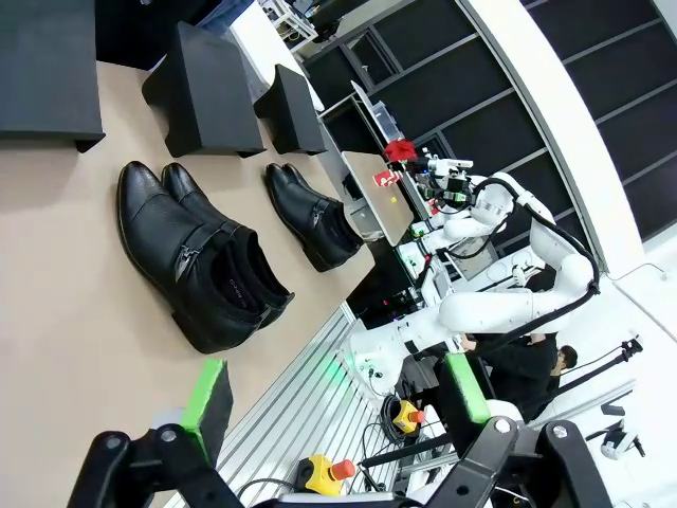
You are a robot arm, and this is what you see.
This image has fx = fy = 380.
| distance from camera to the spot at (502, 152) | 411.2 cm. |
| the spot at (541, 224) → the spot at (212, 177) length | 88.0 cm. |
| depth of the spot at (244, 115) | 69.6 cm. |
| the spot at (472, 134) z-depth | 416.8 cm. |
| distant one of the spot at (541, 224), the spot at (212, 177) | The spot at (541, 224). |
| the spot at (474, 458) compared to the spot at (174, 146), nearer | The spot at (474, 458). |
